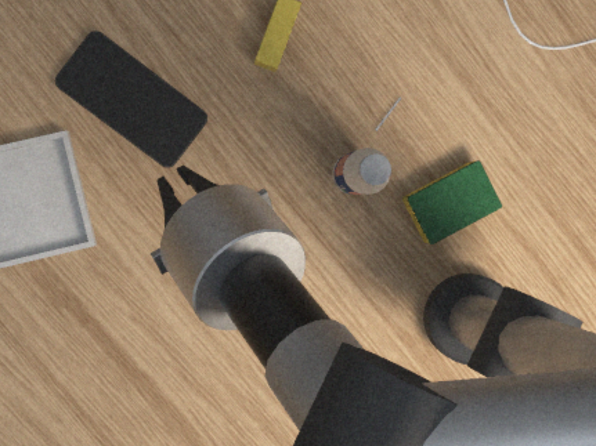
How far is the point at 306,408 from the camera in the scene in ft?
1.527

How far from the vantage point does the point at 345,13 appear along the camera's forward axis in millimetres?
945

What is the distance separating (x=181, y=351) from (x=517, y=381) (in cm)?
55.1

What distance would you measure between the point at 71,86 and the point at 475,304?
1.606 ft

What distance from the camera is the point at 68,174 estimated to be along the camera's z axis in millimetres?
919

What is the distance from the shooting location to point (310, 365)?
474 millimetres

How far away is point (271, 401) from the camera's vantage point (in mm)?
950

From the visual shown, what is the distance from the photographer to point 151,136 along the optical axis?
92.1 centimetres

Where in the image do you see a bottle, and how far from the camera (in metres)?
(361, 171), 0.814 metres

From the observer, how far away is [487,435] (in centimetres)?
43.1

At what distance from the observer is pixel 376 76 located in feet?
3.119

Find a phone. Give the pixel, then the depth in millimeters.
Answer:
(132, 98), 918 millimeters

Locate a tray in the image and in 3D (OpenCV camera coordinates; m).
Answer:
(21, 202), at (-0.300, -0.023, 0.915)

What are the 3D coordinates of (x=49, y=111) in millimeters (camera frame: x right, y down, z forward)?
(-271, -122, 918)

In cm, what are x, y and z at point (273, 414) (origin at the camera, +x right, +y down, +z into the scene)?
(-2.8, 21.6, 95.0)
